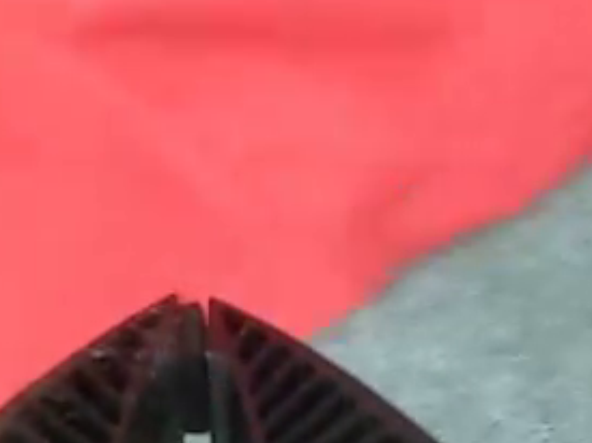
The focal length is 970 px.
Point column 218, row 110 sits 7.5 inches from the camera.
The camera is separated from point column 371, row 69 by 7.6 inches.
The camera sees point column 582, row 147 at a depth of 8.1 inches.
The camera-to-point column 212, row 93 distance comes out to 7.4 inches.
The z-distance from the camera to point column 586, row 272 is 8.5 inches.
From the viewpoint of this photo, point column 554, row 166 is 8.1 inches away.
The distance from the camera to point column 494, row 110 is 7.8 inches.
